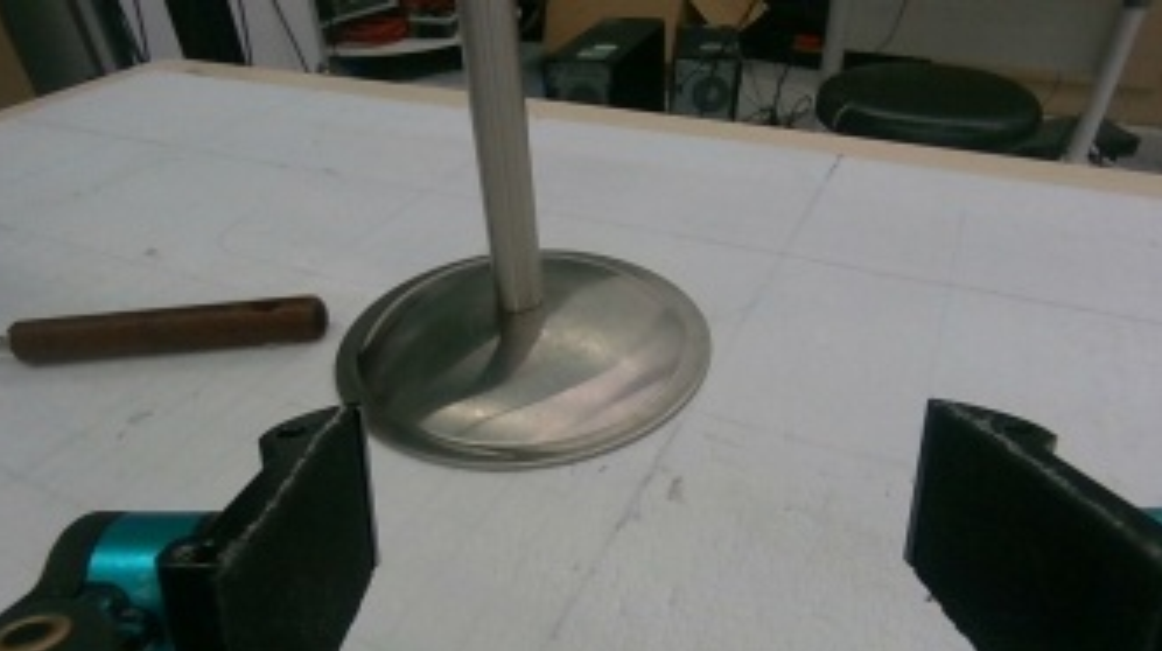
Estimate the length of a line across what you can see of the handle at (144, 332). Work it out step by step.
Real span ≈ 12.6 cm
Opposite edges: (8, 344), (325, 317)
Apparent span = √((325 − 8)² + (344 − 317)²) = 318 px
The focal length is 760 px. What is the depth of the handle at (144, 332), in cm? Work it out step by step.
Depth = focal length × real span / apparent span = 760 × 12.6 / 318 = 30.1 cm
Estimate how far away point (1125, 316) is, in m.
0.301
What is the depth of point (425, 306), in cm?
32.4
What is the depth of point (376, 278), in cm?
35.4
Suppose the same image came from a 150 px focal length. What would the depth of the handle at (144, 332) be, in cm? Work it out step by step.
Depth = focal length × real span / apparent span = 150 × 12.6 / 318 = 5.9 cm
